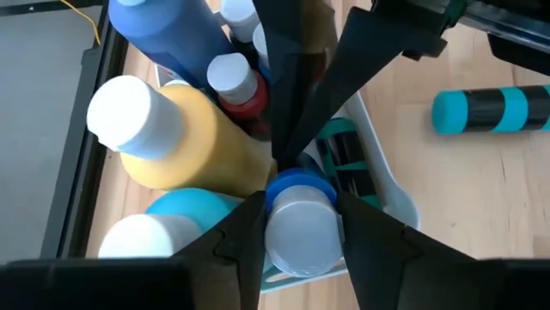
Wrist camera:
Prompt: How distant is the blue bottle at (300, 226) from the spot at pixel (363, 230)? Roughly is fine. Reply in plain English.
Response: The distance of the spot at pixel (363, 230) from the blue bottle at (300, 226) is about 21 mm.

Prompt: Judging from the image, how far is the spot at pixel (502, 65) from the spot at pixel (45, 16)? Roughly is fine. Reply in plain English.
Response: The vector from the spot at pixel (502, 65) to the spot at pixel (45, 16) has a length of 2260 mm.

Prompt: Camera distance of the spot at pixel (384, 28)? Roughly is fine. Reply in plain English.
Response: The camera sees the spot at pixel (384, 28) at a depth of 82 mm.

